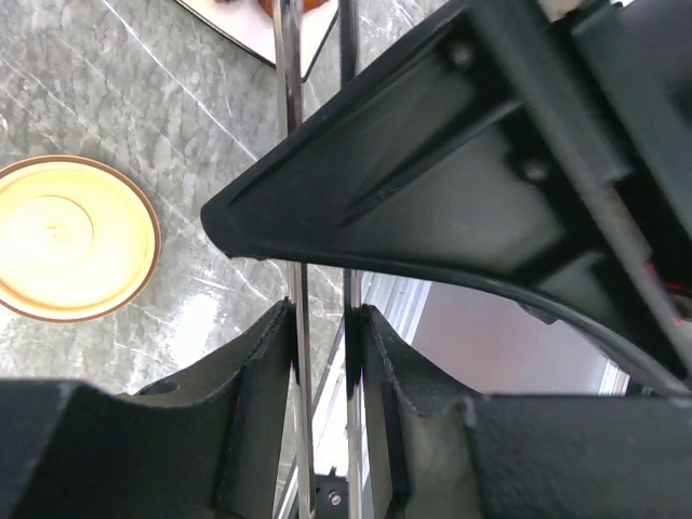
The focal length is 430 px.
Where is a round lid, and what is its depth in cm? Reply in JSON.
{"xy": [80, 233], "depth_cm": 28.4}
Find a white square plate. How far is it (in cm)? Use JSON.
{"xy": [241, 21], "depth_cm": 33.5}
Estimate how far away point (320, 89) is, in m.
0.393
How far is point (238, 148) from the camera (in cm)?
36.1
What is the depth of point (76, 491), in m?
0.035
